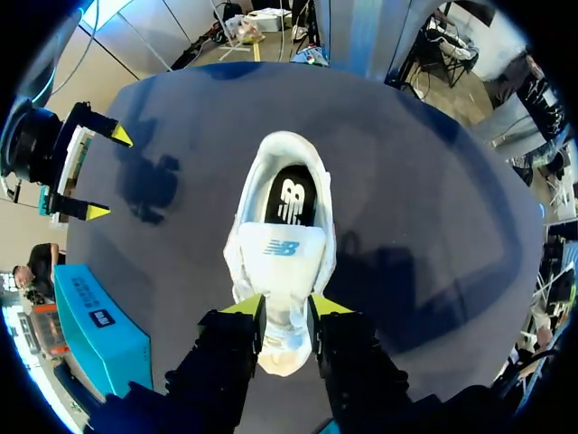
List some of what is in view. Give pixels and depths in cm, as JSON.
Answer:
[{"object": "black insole", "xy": [293, 193], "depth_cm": 21.8}]

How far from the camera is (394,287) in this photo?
0.23m

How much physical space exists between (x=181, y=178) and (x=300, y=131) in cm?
21.8

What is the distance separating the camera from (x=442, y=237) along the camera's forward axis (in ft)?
0.74

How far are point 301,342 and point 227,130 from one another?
32.7 cm

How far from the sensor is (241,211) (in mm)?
182

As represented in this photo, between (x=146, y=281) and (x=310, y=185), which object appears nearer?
(x=310, y=185)

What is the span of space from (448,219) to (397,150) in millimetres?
140

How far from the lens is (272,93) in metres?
0.29

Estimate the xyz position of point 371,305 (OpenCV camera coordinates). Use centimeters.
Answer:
(11.9, 11.8, 23.3)

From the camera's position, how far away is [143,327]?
0.27 metres

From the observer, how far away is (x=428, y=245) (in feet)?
0.75

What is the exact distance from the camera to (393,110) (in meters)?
0.26

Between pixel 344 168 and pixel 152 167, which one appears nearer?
pixel 344 168

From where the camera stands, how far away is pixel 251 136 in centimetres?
28.5

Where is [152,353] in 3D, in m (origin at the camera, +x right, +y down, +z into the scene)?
(-0.302, 0.293, 0.266)

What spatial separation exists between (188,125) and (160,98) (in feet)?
0.64

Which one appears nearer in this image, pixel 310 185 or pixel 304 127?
pixel 310 185
